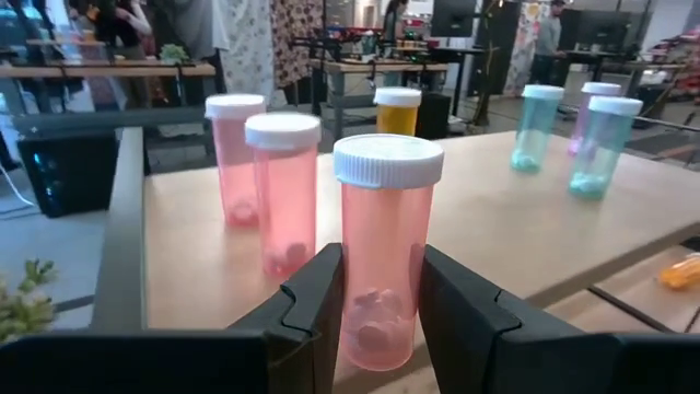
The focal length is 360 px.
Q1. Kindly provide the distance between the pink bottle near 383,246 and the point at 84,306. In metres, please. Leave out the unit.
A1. 1.85

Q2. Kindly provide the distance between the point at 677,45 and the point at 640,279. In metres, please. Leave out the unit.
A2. 5.82

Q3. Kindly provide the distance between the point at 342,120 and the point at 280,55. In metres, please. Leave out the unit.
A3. 1.56

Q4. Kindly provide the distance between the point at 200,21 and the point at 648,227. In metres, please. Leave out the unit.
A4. 4.25

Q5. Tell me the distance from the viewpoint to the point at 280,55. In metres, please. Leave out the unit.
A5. 4.09

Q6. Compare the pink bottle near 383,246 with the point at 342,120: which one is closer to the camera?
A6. pink bottle near 383,246

